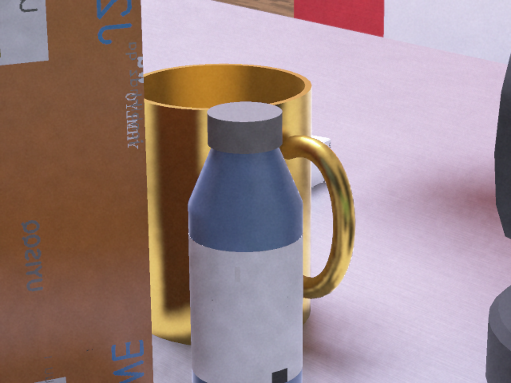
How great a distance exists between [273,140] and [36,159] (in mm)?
93

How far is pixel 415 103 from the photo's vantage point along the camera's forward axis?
1.062m

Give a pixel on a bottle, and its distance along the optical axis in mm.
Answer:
(246, 253), 568 mm

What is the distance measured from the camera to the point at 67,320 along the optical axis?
0.584 m

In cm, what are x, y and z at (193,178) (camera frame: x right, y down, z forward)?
(-2.7, -0.6, 63.7)

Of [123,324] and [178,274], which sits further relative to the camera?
[178,274]

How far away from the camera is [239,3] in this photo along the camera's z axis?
6100 millimetres

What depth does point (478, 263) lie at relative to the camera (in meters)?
0.758

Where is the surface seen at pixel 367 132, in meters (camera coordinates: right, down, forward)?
(0.077, -0.040, 0.990)

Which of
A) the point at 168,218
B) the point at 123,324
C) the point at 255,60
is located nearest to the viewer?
the point at 123,324

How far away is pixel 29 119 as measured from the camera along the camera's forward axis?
0.552m

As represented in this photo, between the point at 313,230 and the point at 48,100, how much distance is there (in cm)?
28.3

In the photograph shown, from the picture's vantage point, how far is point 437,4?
2.118 meters

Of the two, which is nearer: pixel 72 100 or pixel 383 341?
pixel 72 100

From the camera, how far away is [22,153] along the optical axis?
55.5 cm

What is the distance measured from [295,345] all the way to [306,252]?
3.55 inches

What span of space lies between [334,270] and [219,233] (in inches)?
3.50

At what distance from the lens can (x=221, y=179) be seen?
567mm
